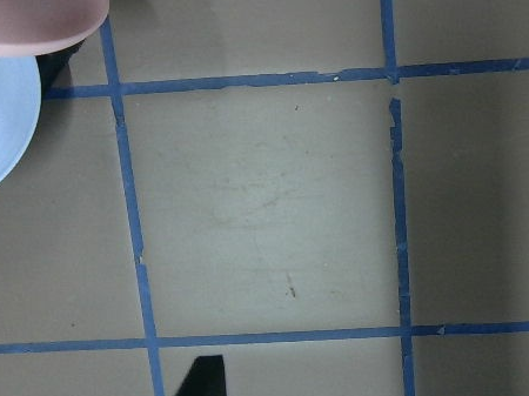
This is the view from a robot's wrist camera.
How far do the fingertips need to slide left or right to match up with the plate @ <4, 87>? 29.7 cm left
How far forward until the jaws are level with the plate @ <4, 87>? 30.0 cm
